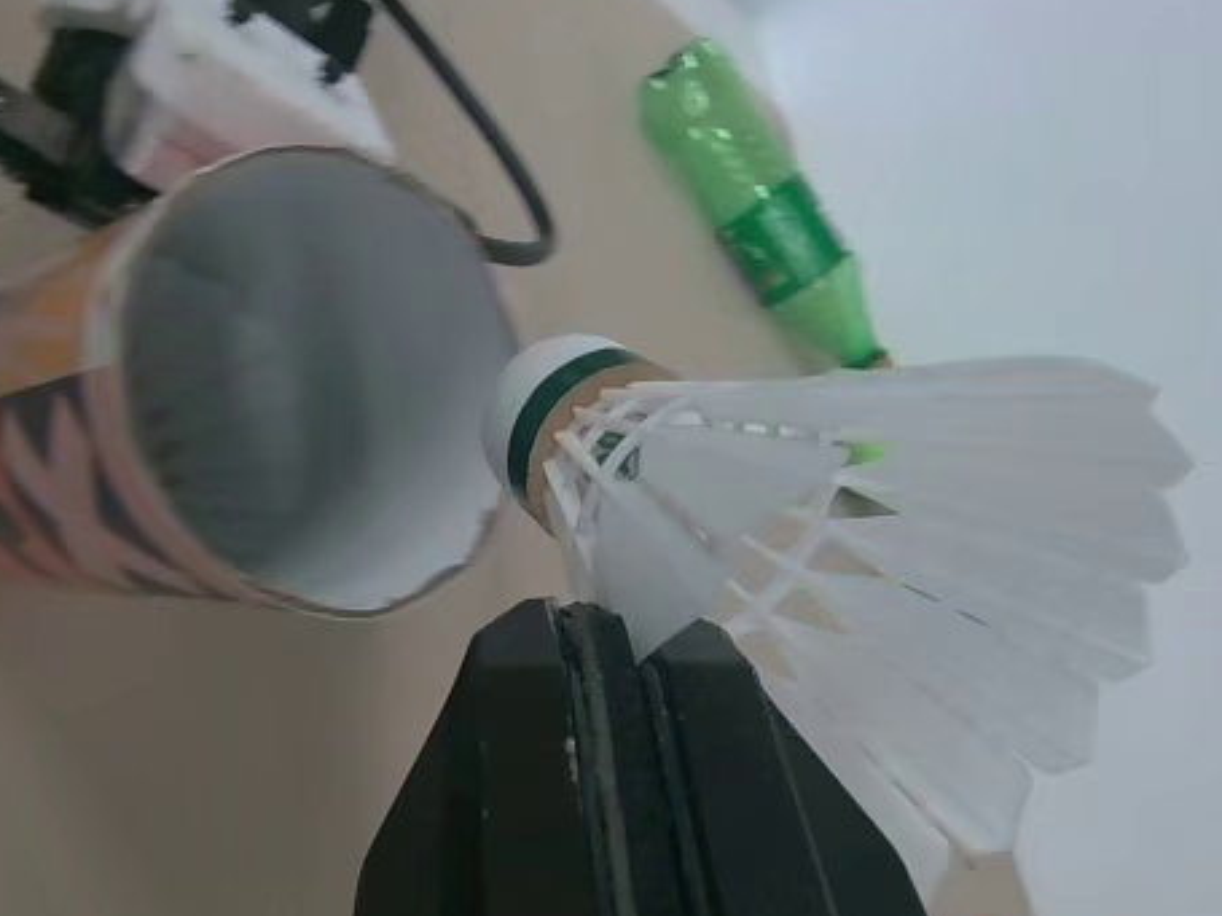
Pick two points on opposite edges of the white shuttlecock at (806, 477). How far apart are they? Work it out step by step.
Real size ≈ 7.4 cm
Endpoints: (559, 339), (1143, 665)
Size in the image = √((1143 - 559)² + (665 - 339)²) = 669 px
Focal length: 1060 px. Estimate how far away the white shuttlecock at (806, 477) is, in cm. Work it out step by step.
Distance from the camera = focal length × real size / size in the image = 1060 × 7.4 / 669 = 11.7 cm
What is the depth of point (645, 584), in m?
0.097
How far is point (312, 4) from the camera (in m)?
0.228
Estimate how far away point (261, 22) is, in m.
0.203
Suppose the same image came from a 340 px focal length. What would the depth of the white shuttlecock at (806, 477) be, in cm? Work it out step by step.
Distance from the camera = focal length × real size / size in the image = 340 × 7.4 / 669 = 3.8 cm
